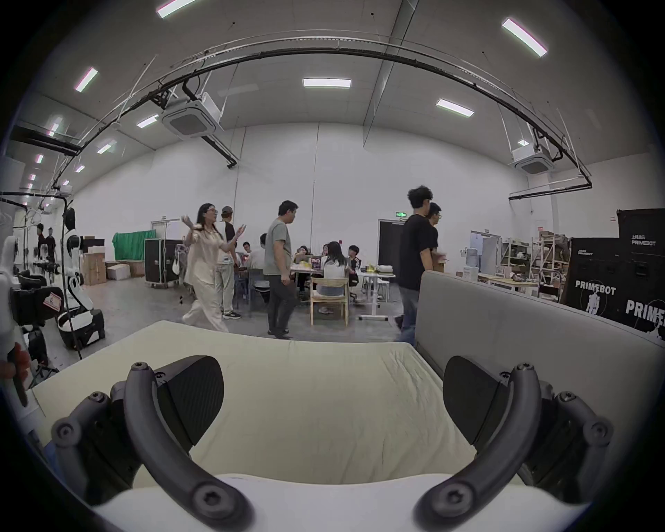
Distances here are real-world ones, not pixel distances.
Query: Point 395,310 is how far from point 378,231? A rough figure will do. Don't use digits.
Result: Two hundred ninety-six centimetres.
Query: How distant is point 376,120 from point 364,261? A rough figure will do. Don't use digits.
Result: Four hundred seventy-five centimetres.
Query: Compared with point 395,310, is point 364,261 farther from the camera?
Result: Yes.
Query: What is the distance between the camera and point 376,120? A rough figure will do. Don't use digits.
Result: Five hundred twenty-four centimetres.
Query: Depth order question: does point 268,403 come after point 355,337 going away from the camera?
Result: No.
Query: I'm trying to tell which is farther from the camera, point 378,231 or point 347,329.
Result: Point 378,231.
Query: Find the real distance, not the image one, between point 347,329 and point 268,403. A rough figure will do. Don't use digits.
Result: Two hundred twenty centimetres.
